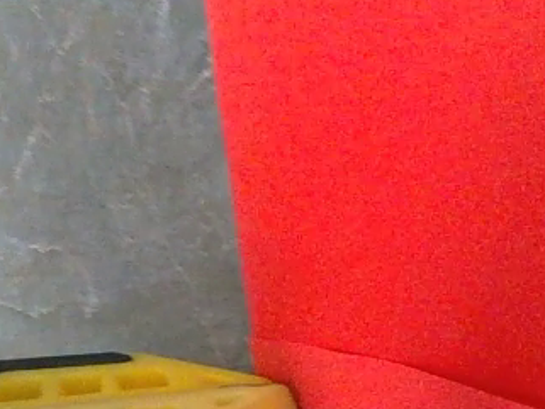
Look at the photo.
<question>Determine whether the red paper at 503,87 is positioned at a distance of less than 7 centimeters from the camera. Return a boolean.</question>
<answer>false</answer>
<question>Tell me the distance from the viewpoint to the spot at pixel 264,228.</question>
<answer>about 13.4 centimeters</answer>
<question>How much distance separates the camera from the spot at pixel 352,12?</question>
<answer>about 10.8 centimeters</answer>
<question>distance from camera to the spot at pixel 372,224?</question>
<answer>about 11.1 centimeters</answer>
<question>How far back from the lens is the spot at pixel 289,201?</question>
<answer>about 12.7 centimeters</answer>
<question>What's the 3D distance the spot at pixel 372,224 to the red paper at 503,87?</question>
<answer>about 3.3 centimeters</answer>
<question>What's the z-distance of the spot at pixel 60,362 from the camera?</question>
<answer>about 14.4 centimeters</answer>
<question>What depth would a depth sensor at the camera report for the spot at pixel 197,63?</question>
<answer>about 14.2 centimeters</answer>
